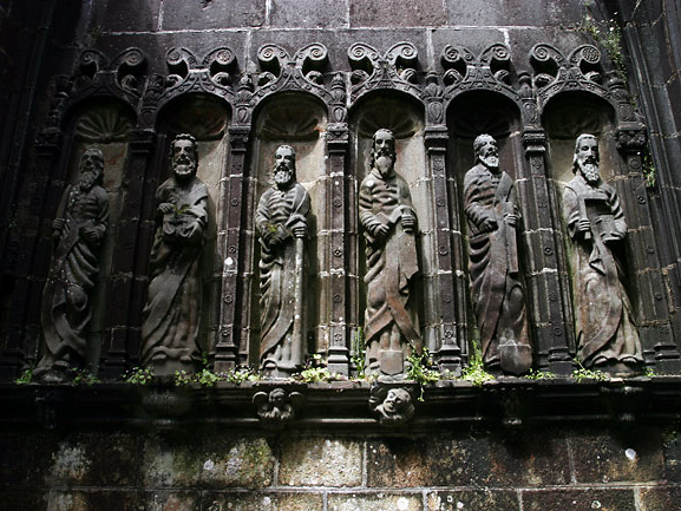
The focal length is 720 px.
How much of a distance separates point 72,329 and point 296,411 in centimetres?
240

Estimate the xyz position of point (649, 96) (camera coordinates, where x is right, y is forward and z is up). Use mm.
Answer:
(3380, 7838, 1742)

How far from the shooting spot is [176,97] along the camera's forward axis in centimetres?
812

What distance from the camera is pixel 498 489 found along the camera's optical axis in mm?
6498

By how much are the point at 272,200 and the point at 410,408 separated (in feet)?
8.45

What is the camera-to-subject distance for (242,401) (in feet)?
21.9

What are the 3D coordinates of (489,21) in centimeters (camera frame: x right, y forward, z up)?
(178, 860, 280)

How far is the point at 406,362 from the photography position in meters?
6.77

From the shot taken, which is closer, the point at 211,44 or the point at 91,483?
the point at 91,483

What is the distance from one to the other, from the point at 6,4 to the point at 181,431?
524 centimetres

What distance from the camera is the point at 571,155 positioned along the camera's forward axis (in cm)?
804

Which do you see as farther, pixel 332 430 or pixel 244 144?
pixel 244 144

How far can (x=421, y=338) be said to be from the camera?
714 centimetres

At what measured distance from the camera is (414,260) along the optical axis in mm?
7122

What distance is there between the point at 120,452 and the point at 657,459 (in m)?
4.98

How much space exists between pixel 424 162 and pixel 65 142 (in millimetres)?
4021

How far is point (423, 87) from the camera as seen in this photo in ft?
26.7

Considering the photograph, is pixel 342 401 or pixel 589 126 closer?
pixel 342 401

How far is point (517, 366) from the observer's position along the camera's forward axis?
6755 millimetres

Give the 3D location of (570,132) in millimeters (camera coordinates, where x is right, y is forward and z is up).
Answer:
(2631, 8200, 1403)

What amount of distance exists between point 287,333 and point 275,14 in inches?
160
